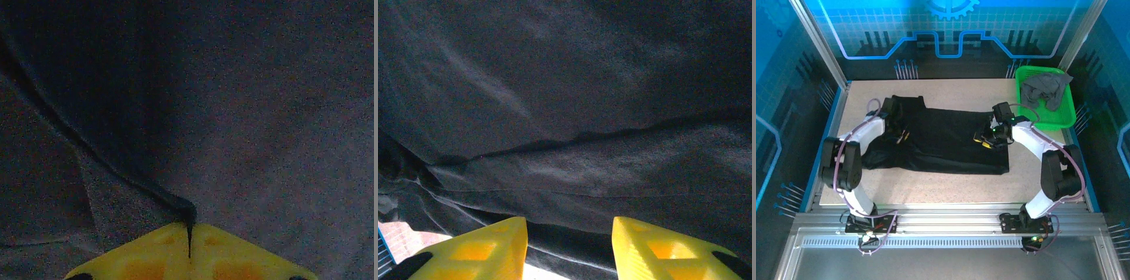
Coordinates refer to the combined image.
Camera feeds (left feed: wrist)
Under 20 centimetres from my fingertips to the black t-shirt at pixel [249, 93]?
yes

